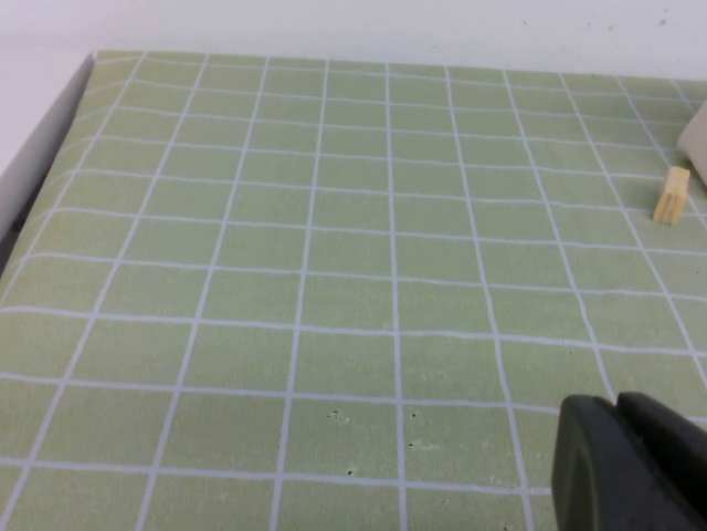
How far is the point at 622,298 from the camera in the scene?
36.4 centimetres

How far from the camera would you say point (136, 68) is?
539mm

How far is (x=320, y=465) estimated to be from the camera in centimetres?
27.2

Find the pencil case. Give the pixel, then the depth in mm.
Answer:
[696,131], 471 mm

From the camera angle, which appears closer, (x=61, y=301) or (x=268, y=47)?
(x=61, y=301)

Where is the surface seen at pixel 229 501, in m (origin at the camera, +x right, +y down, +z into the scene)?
(-0.046, 0.087, 0.258)

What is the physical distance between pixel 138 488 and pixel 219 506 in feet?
0.106

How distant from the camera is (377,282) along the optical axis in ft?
1.180

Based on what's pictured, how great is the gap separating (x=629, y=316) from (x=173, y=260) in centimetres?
24.4

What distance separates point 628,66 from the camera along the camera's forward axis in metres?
0.606

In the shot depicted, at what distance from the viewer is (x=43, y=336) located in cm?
31.4

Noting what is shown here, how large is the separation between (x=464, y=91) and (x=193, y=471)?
397mm

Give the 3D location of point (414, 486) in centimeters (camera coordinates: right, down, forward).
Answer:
(2.6, 8.5, 26.9)

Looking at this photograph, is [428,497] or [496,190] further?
[496,190]

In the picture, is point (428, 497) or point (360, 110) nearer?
point (428, 497)

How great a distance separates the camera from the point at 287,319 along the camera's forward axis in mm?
334

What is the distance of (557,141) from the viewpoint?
495mm

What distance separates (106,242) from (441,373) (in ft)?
0.646

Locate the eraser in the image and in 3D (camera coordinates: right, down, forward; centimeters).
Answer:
(669, 195), at (19.8, -4.9, 41.5)
